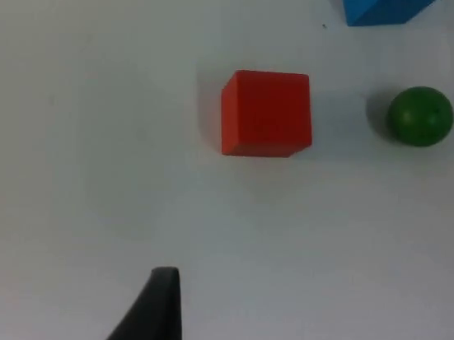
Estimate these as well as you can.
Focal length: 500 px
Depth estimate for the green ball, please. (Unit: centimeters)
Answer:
35.1 centimeters, roughly.
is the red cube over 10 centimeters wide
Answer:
No
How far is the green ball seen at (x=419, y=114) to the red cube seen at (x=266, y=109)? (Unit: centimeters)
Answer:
The distance is about 11.2 centimeters.
